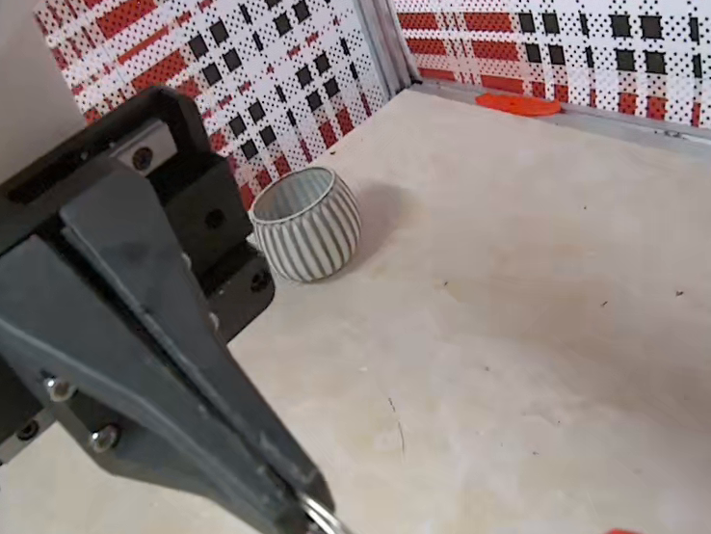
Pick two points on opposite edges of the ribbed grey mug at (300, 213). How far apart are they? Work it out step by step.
True size ≈ 11.0 cm
Edge pixels: (278, 180), (339, 269)
Apparent size = sqrt((339 - 278)^2 + (269 - 180)^2) = 108 px
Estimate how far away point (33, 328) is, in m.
0.13
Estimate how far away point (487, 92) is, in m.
0.79
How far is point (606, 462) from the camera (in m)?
0.38
